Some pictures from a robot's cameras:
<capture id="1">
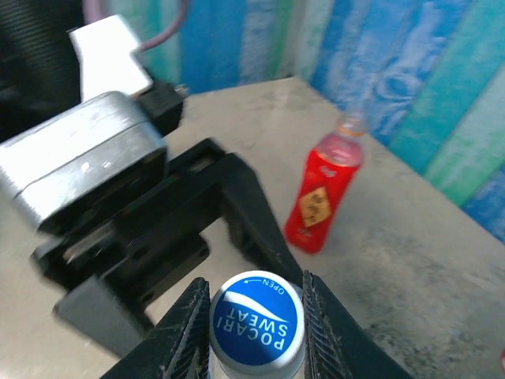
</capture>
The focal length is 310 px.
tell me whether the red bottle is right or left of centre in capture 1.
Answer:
Right.
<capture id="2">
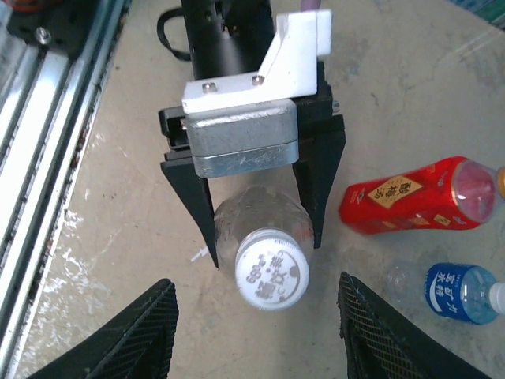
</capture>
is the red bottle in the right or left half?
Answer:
Right.
